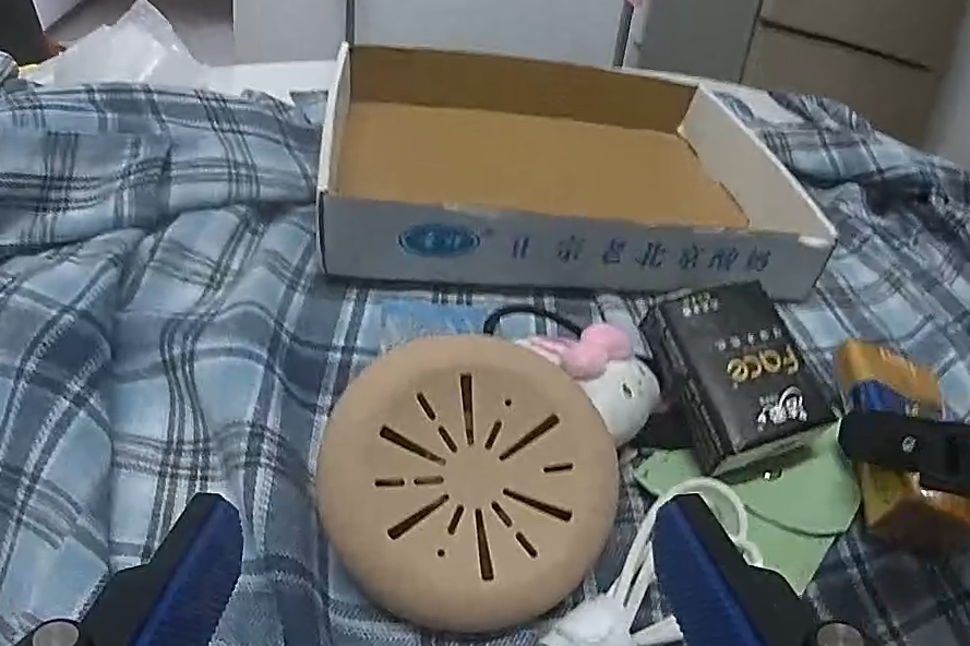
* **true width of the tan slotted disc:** 8.0 cm
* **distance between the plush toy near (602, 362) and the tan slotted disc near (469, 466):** 5.8 cm
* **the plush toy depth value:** 20.4 cm
